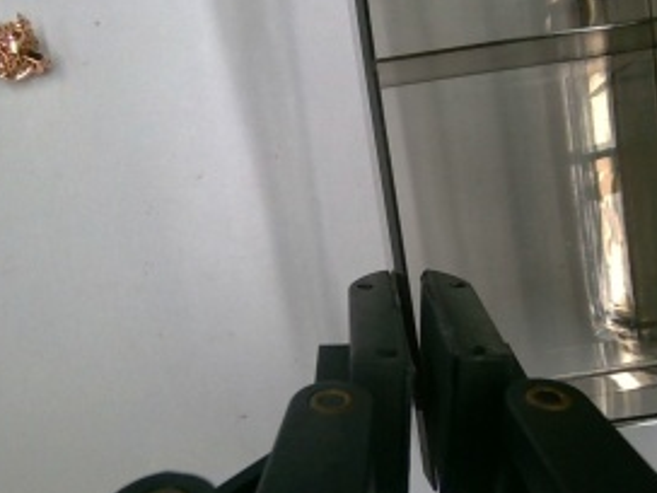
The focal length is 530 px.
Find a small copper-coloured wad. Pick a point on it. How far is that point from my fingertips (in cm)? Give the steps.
Where the fingertips would meet: at (402, 308), depth: about 11.2 cm
Small copper-coloured wad: at (1, 51), depth: about 14.4 cm
Forward = object depth - fingertip depth = 14.4 - 11.2 = 3.2 cm
Right of the fingertips: about -10.8 cm
Down from the fingertips: about -6.9 cm
Distance = sqrt(forward^2 + right^2 + down^2) = sqrt(3.2^2 + (-10.8)^2 + (-6.9)^2) = 13.2 cm
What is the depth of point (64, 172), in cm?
14.8
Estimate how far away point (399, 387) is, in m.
0.07
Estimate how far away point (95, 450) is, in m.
0.16
